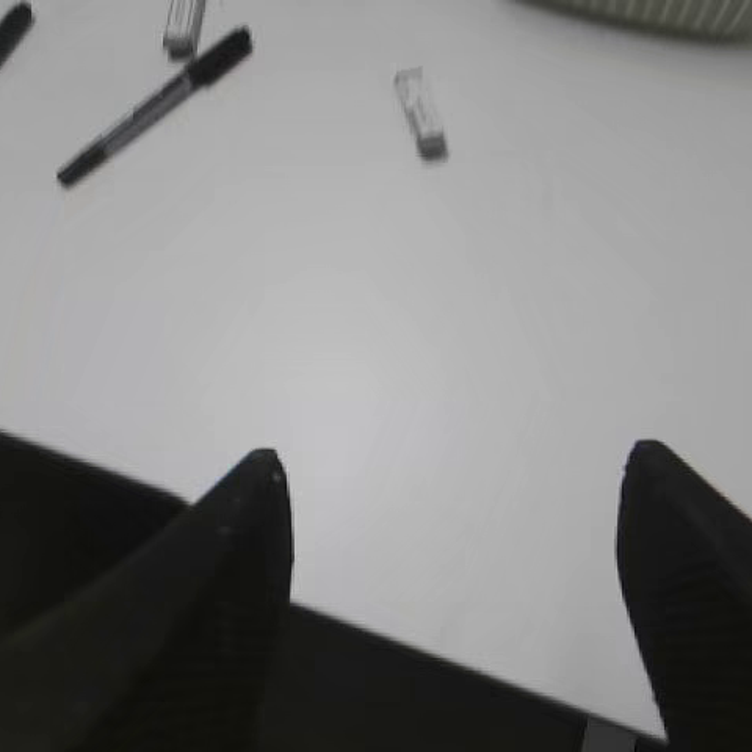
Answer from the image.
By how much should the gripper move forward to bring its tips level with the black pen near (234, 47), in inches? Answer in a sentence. Along where the gripper points, the separation between its tips and the black pen near (234, 47) is 15.1 inches.
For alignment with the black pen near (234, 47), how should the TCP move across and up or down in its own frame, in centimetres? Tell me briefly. Move 12.4 centimetres left and 4.6 centimetres up.
